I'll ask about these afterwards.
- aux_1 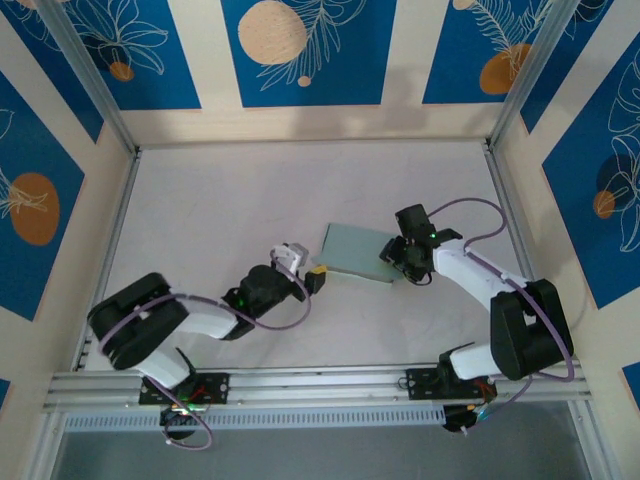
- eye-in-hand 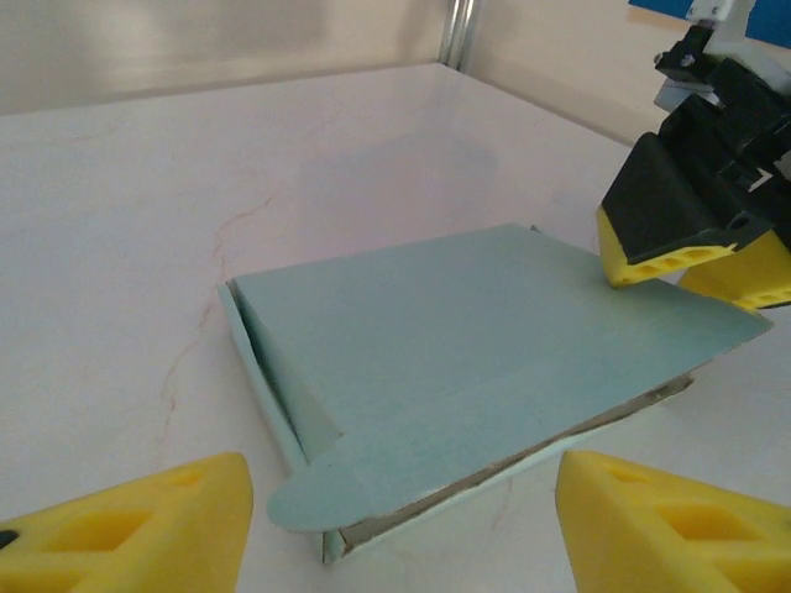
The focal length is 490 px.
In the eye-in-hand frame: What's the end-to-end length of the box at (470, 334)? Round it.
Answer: Somewhere around 0.22 m.
